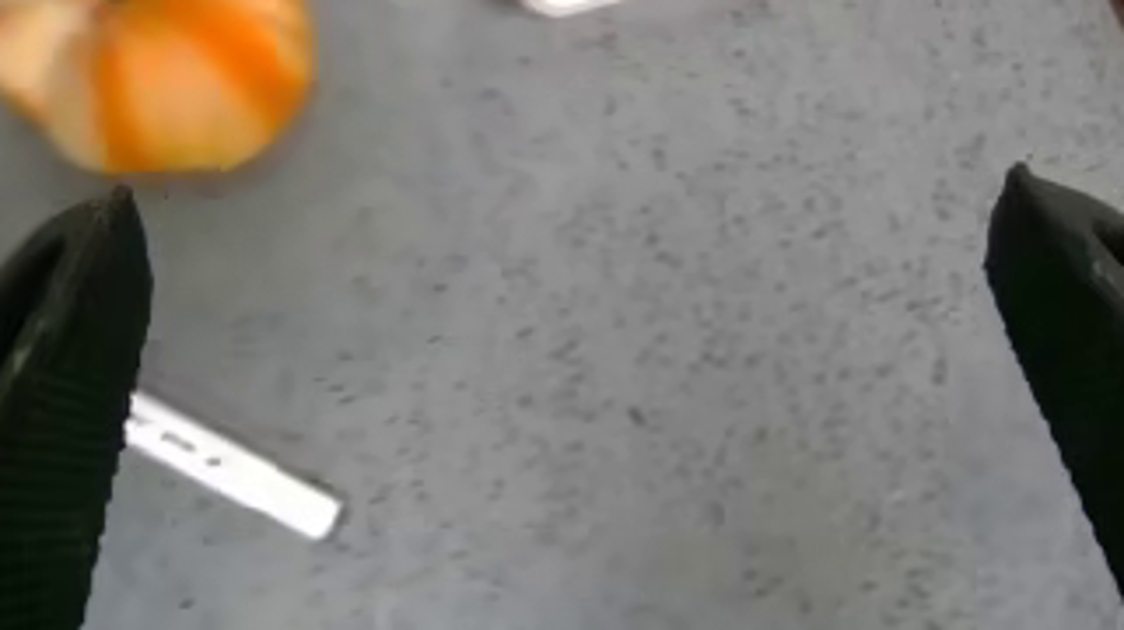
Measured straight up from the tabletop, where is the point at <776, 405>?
0.000 m
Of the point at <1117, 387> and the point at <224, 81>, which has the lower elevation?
The point at <224, 81>
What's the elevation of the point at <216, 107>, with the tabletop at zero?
0.040 m
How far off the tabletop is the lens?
0.374 m
